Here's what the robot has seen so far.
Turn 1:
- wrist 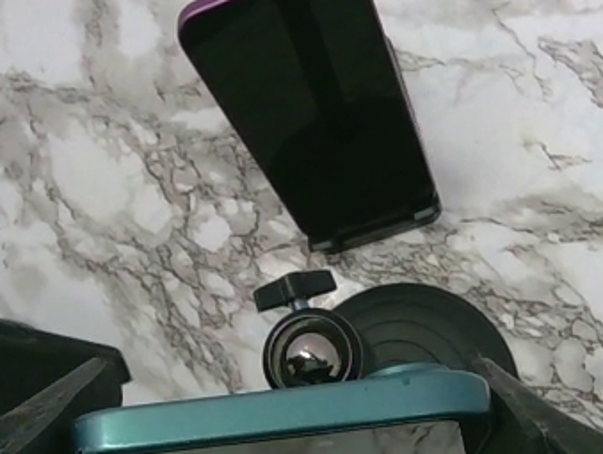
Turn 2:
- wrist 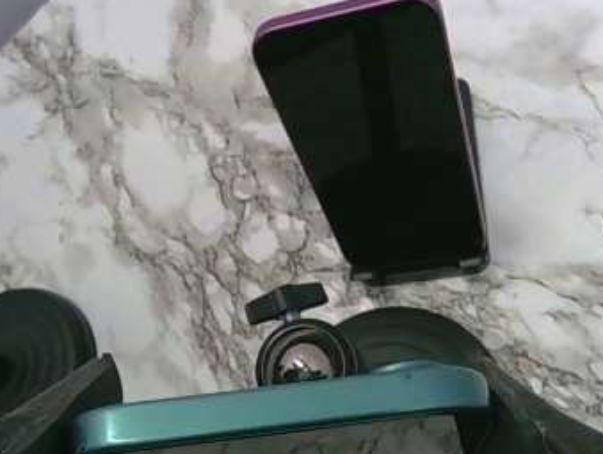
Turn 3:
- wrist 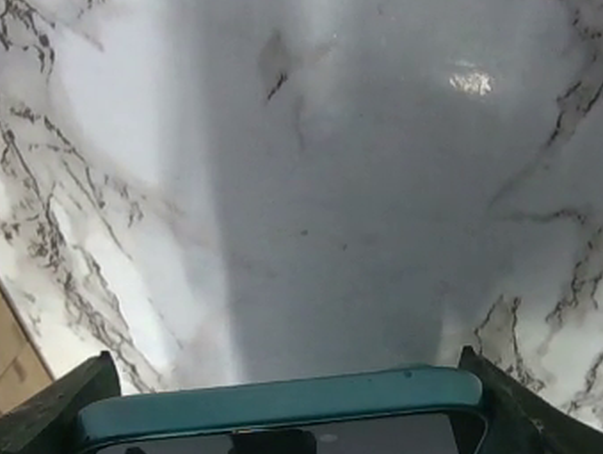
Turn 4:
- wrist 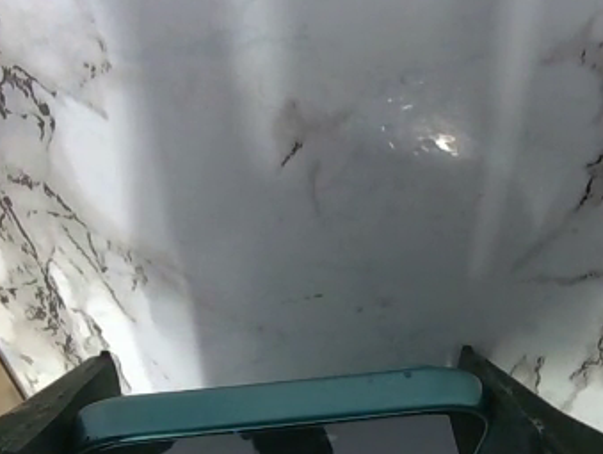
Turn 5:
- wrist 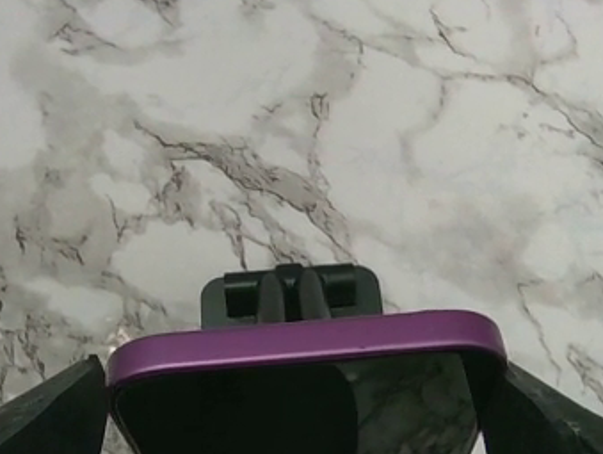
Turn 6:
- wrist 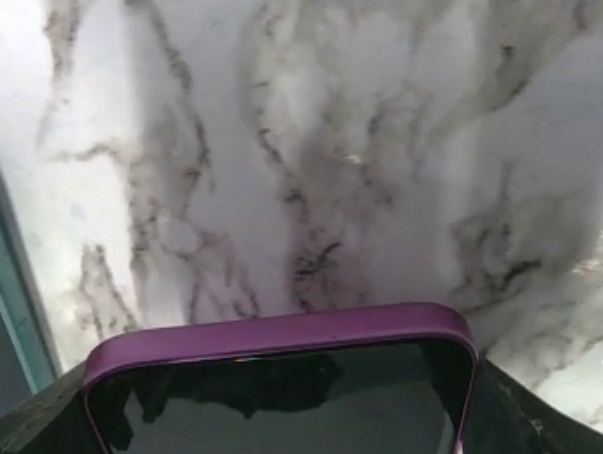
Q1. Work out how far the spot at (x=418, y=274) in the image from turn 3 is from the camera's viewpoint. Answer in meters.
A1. 0.149 m.

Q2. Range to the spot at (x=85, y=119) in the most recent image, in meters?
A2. 0.134 m.

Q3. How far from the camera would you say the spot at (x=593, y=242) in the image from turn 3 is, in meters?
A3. 0.128 m.

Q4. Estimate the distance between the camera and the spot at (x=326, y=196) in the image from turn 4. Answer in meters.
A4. 0.127 m.

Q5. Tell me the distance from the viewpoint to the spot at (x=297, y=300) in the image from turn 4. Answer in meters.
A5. 0.149 m.

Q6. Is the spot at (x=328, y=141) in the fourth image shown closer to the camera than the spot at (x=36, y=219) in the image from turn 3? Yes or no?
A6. Yes.

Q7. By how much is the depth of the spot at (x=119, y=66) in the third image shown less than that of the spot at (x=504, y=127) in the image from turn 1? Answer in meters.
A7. 0.233 m.

